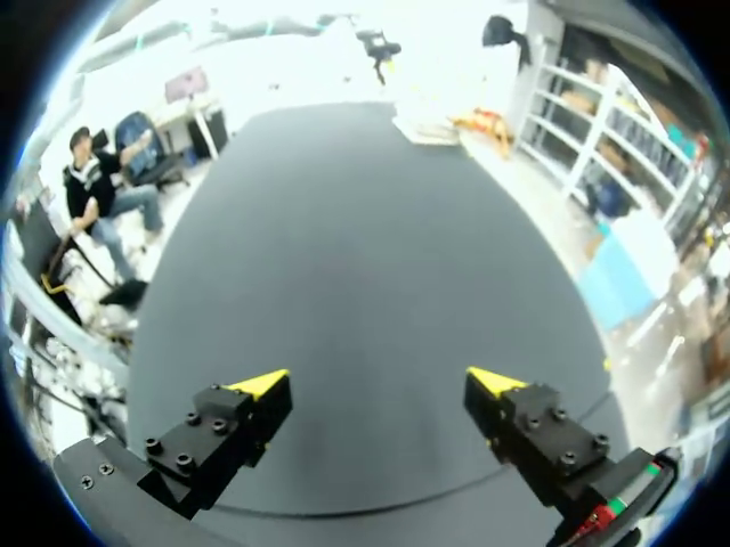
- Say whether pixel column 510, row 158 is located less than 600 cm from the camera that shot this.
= yes
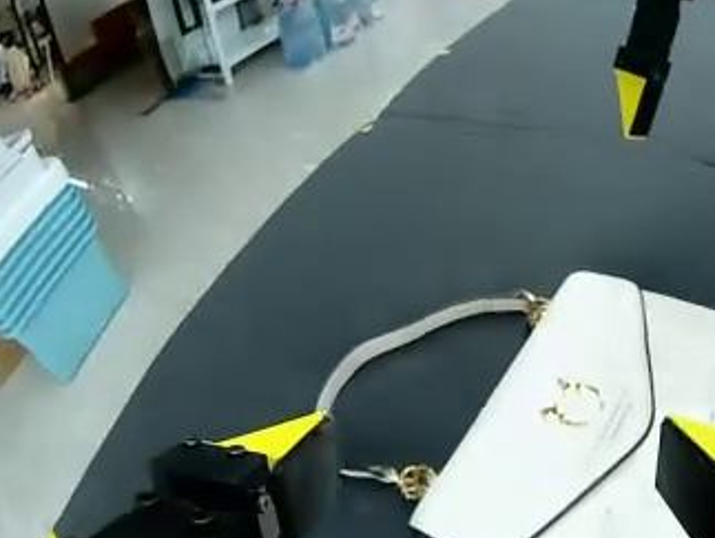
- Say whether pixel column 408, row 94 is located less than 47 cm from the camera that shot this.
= no
